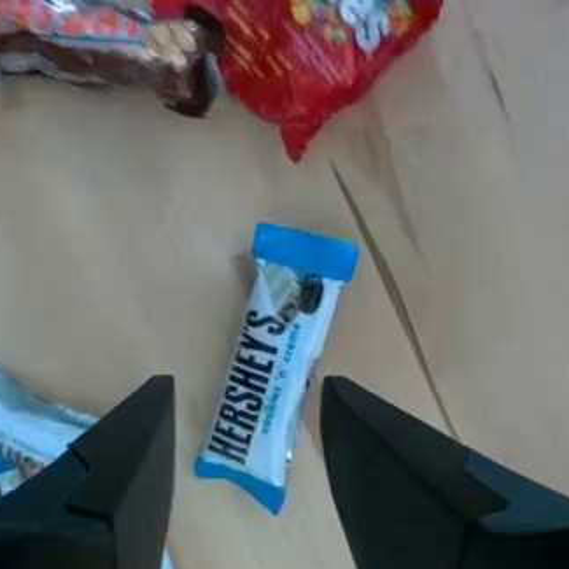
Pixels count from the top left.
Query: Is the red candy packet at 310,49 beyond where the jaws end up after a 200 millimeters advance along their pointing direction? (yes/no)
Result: no
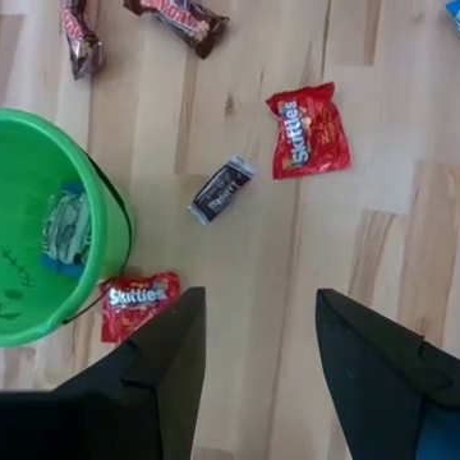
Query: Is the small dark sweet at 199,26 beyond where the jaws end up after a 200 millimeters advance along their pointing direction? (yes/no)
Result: yes
